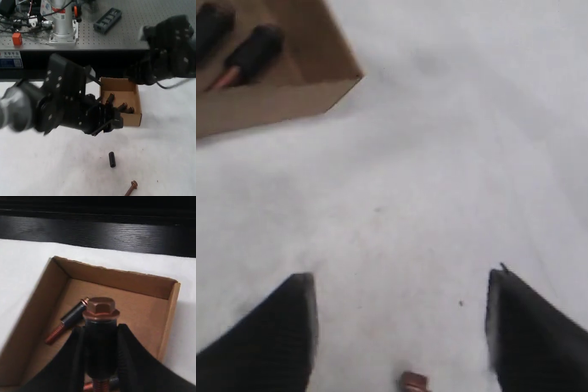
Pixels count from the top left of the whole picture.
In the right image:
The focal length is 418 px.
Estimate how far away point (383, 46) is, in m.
0.37
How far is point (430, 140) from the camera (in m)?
0.36
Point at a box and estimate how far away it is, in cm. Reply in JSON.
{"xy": [236, 106], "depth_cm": 21.8}
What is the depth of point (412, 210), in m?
0.32
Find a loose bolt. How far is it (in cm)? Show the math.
Position in the image: (413, 386)
Edges: (400, 389), (428, 389)
Span in the image = 428 - 400 = 28 px
Real span ≈ 1.7 cm
Distance = focal length * real span / span in the image = 418 * 1.7 / 28 = 25.4 cm
